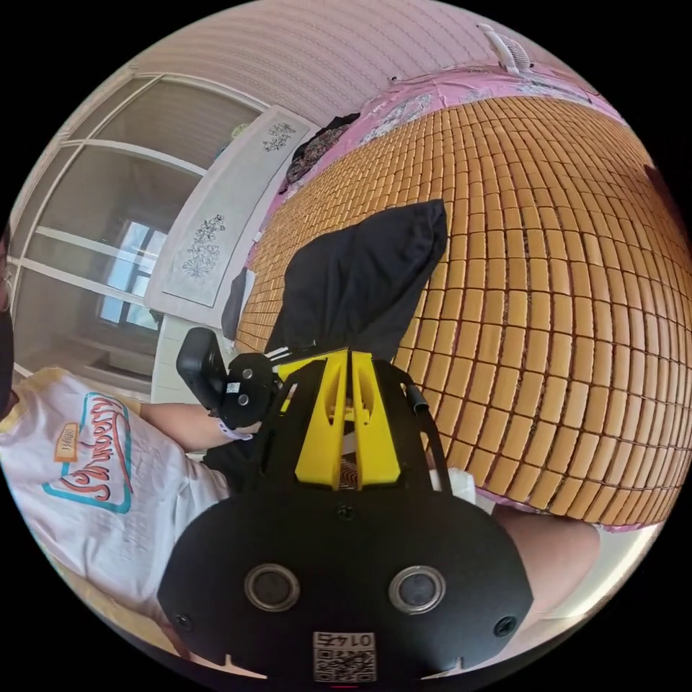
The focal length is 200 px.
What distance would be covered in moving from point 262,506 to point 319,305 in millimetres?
374

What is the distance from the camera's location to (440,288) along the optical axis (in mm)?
232

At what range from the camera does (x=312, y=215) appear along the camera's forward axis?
0.587 meters

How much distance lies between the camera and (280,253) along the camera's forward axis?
69.5 centimetres

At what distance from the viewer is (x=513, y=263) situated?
0.167 m

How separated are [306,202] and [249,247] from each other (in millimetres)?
663

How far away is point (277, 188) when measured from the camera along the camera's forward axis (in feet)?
3.709

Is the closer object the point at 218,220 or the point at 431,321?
the point at 431,321

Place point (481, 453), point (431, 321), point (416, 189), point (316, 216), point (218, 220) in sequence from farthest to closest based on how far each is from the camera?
point (218, 220)
point (316, 216)
point (416, 189)
point (431, 321)
point (481, 453)

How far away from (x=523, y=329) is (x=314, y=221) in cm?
61.2

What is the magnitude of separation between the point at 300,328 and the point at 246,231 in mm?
1141

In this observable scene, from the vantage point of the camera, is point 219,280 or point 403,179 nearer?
point 403,179

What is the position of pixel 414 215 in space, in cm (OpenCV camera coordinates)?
(11.0, -21.3, 26.6)

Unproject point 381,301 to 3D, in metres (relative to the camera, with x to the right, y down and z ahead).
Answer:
(0.054, -0.073, 0.285)

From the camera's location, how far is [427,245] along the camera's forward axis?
24.4 cm

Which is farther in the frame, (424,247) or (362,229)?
(362,229)

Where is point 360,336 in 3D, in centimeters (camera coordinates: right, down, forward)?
(2.3, -2.3, 29.4)

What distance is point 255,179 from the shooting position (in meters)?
1.026

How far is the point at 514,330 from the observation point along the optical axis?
0.526 feet

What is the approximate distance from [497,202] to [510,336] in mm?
196

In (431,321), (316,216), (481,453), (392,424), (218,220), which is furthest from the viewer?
(218,220)

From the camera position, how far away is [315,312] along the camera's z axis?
0.398 m

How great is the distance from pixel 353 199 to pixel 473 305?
433 millimetres
